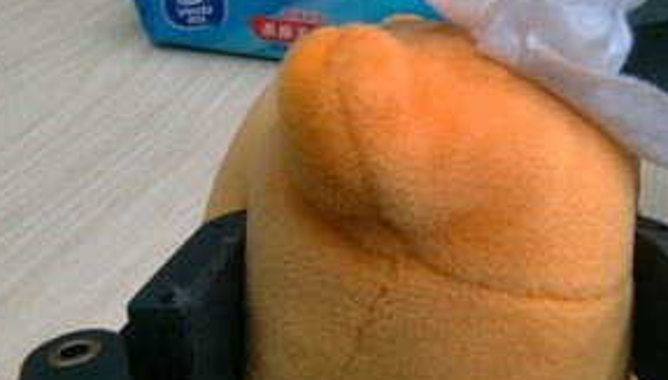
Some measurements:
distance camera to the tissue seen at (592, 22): 7 centimeters.
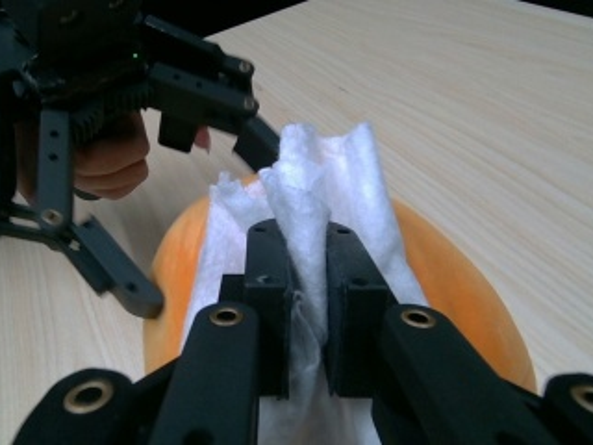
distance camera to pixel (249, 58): 44 centimeters.
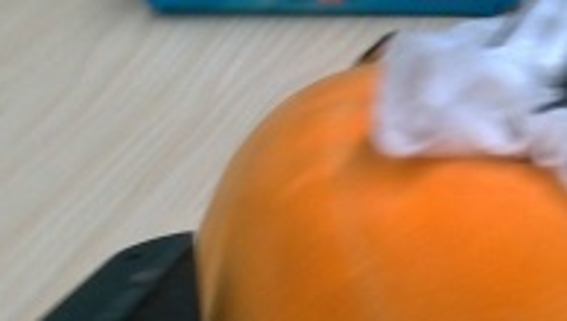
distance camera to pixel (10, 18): 37 centimeters.
